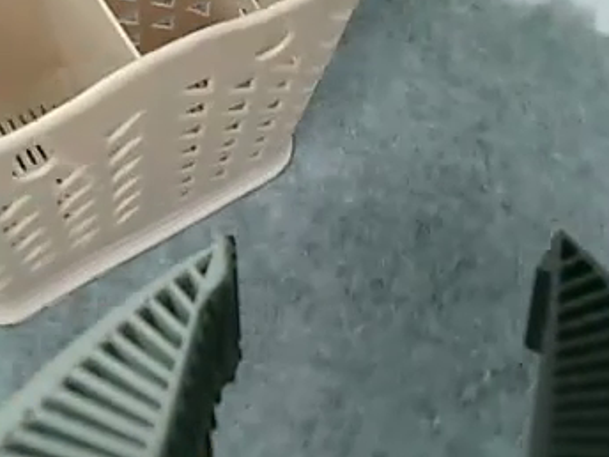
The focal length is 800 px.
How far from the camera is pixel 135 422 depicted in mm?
95

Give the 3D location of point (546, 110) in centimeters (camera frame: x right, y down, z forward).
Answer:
(12.0, -5.8, 39.1)

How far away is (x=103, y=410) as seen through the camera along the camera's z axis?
96mm

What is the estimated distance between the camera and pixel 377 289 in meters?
0.350

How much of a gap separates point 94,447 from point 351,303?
258 millimetres

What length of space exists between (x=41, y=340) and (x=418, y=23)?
0.754 ft

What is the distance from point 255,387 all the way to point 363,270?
2.67 inches

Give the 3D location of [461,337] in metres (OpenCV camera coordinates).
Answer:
(0.068, 0.047, 0.349)

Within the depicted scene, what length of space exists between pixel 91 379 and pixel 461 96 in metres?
0.315

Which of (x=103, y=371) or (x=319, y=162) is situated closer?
(x=103, y=371)

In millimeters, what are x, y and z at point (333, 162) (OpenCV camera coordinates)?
(13, -31, 366)

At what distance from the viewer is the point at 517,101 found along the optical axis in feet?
1.279

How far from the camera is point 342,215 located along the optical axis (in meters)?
0.358

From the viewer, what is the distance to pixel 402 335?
0.345 m

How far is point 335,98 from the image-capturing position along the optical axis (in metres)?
0.376

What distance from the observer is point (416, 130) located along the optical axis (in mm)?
376

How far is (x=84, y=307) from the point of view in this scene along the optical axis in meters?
0.333

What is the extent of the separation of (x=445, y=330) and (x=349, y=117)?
0.107 meters

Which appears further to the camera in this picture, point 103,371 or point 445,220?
point 445,220

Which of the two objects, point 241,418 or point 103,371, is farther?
point 241,418
